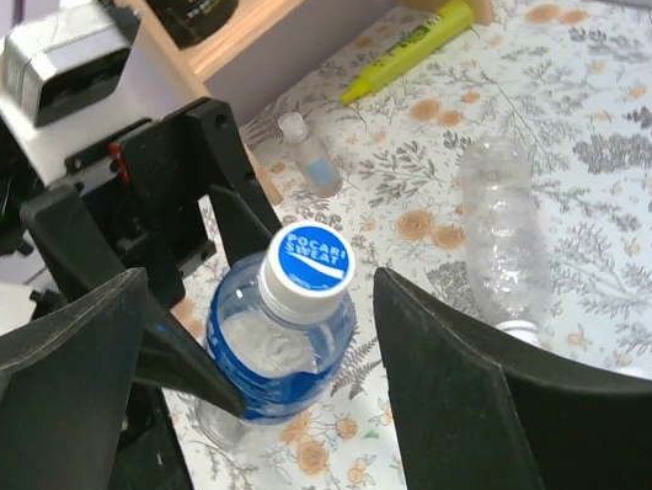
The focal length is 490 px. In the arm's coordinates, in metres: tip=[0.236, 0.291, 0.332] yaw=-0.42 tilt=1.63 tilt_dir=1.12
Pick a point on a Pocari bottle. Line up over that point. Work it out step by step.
Pocari bottle: pixel (281, 324)
Going straight down, the gripper lands at: (291, 318)
Gap right in the image ≈ -0.009 m
Gap up in the image ≈ 0.006 m
Image right, in the arm's axes = (cos(yaw), sin(yaw)) = (cos(-0.42), sin(-0.42)) = (0.913, -0.408)
Image up, in the arm's axes = (-sin(yaw), cos(yaw)) = (0.408, 0.913)
Move = gap right × image right + gap up × image up = -0.009 × (0.913, -0.408) + 0.006 × (0.408, 0.913) = (-0.006, 0.009) m
Target = tip + move = (0.236, 0.291) + (-0.006, 0.009) = (0.230, 0.300) m
Length of the move = √((-0.006)² + 0.009²) = 0.011 m
Lined up to begin with (within 0.02 m)? 0.011 < 0.02, so yes
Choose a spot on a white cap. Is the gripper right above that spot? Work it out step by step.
White cap: pixel (308, 267)
Going straight down, the gripper lands at: (291, 318)
Gap right in the image ≈ 0.011 m
Gap up in the image ≈ 0.009 m
Image right, in the arm's axes = (cos(yaw), sin(yaw)) = (cos(-0.42), sin(-0.42)) = (0.913, -0.408)
Image up, in the arm's axes = (-sin(yaw), cos(yaw)) = (0.408, 0.913)
Move = gap right × image right + gap up × image up = 0.011 × (0.913, -0.408) + 0.009 × (0.408, 0.913) = (0.014, 0.004) m
Target = tip + move = (0.236, 0.291) + (0.014, 0.004) = (0.250, 0.295) m
Length of the move = √(0.014² + 0.004²) = 0.015 m
Lined up (within 0.02 m)? 0.015 < 0.02, so yes
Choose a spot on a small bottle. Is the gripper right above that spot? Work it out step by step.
Small bottle: pixel (314, 160)
Going straight down, the gripper lands at: (291, 318)
Gap right in the image ≈ -0.056 m, after correcting for the viewing angle (in raw pixels, the point is right of the landing spot)
Gap up in the image ≈ 0.352 m
Image right, in the arm's axes = (cos(yaw), sin(yaw)) = (cos(-0.42), sin(-0.42)) = (0.913, -0.408)
Image up, in the arm's axes = (-sin(yaw), cos(yaw)) = (0.408, 0.913)
Move = gap right × image right + gap up × image up = -0.056 × (0.913, -0.408) + 0.352 × (0.408, 0.913) = (0.092, 0.344) m
Target = tip + move = (0.236, 0.291) + (0.092, 0.344) = (0.328, 0.635) m
Length of the move = √(0.092² + 0.344²) = 0.356 m
Lined up (within 0.02 m)? 0.356 ≥ 0.02, so no
